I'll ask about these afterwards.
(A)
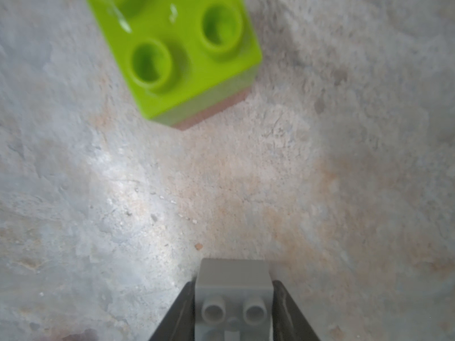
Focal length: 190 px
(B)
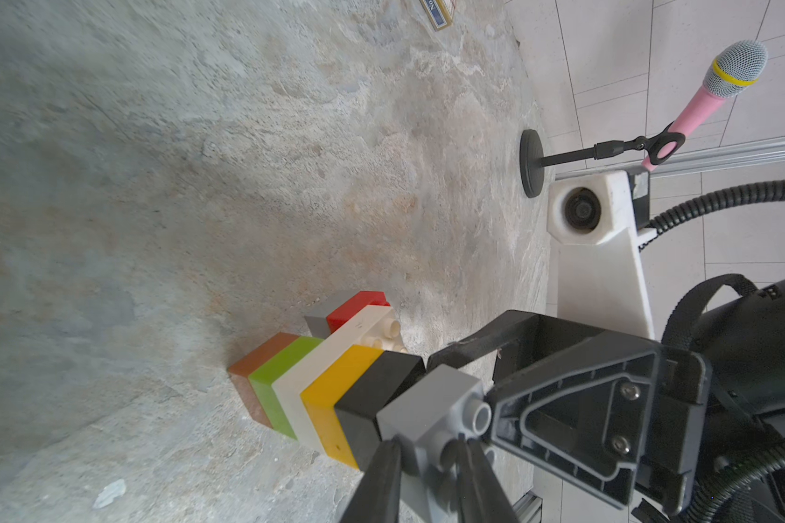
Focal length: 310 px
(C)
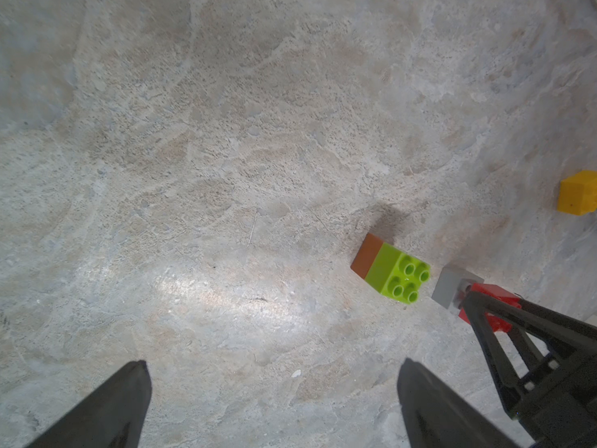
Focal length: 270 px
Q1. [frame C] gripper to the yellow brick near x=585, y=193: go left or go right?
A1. right

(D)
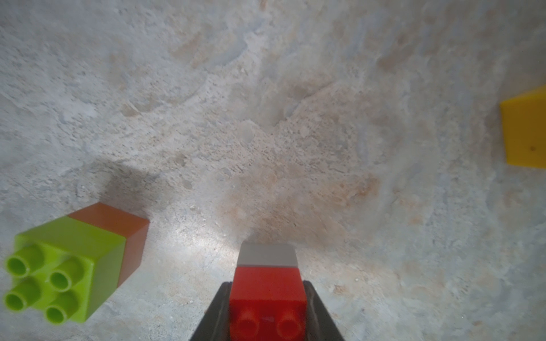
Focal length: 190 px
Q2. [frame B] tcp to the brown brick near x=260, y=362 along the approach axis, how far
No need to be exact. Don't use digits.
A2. two inches

